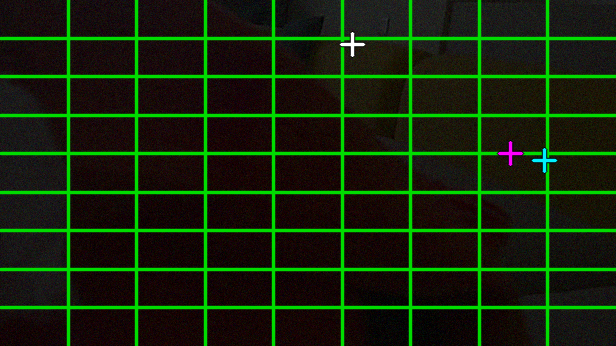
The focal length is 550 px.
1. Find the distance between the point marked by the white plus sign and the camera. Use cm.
222
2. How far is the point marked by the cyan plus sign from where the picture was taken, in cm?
126
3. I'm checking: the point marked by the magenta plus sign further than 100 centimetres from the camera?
yes
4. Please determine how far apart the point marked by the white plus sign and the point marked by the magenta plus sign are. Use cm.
104
